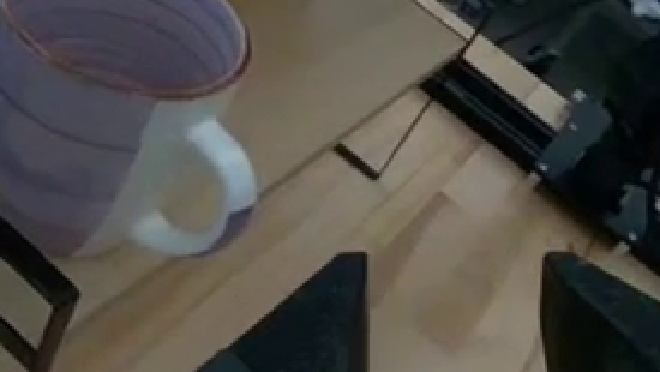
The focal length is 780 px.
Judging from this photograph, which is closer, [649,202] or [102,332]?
[102,332]

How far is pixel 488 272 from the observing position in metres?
0.642

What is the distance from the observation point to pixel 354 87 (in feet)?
1.566

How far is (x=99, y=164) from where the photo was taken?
26.0cm

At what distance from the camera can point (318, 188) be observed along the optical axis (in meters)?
0.625

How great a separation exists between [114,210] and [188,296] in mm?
232

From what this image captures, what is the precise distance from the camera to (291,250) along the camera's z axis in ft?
1.859

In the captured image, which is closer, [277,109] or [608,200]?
[277,109]

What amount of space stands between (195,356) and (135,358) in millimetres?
36

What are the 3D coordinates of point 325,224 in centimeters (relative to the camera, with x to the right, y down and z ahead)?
(-0.3, 2.9, 60.1)

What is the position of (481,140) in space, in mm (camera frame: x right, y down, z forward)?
(154, -46, 776)

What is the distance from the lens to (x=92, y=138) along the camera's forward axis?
25.0 centimetres

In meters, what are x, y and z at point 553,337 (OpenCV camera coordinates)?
(0.028, 0.019, 0.097)

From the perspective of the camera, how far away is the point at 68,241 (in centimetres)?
29.5

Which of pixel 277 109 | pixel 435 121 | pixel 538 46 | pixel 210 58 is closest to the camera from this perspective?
pixel 210 58

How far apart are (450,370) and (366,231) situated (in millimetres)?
127

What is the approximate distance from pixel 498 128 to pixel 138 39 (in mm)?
527

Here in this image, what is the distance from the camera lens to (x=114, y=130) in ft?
0.817

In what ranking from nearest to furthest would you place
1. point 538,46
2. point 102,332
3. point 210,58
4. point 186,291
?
point 210,58 → point 102,332 → point 186,291 → point 538,46

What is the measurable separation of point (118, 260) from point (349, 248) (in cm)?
29.2

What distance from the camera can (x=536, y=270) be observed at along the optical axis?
673 millimetres

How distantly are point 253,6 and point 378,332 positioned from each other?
0.238 meters

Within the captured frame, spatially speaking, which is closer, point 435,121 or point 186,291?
point 186,291
